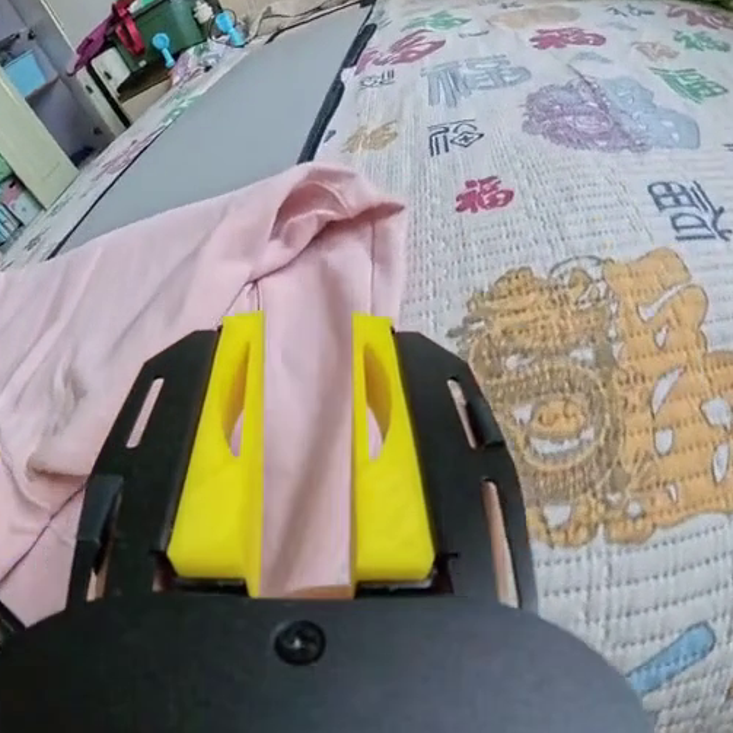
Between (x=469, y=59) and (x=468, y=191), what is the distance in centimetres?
46.5

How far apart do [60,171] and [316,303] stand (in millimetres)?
3727

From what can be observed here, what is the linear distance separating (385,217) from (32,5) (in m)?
3.946

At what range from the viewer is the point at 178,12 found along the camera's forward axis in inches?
69.22

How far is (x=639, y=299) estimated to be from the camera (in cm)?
27.8

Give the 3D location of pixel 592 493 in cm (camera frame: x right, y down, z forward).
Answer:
(13.6, 7.6, 22.2)

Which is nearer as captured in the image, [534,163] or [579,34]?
[534,163]

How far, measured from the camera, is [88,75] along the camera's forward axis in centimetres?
194.5

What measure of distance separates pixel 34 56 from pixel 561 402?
4.312m

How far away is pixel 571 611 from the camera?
19.1 centimetres

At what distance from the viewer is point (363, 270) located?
1.200 feet

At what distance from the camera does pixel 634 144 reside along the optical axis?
37.5 centimetres

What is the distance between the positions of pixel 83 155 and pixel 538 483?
14.057ft

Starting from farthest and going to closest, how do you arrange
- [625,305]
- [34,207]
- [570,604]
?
1. [34,207]
2. [625,305]
3. [570,604]

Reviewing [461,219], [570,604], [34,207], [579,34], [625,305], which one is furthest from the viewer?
[34,207]

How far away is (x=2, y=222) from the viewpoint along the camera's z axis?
2260 millimetres

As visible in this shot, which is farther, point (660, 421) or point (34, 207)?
point (34, 207)

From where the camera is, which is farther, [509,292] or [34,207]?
[34,207]

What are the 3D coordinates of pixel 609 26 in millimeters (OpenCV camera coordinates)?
(560, -696, 610)

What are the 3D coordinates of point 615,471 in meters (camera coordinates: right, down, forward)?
(0.153, 0.065, 0.224)

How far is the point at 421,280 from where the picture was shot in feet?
1.159

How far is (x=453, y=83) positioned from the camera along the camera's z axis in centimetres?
58.3

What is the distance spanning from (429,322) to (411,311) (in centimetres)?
2.1
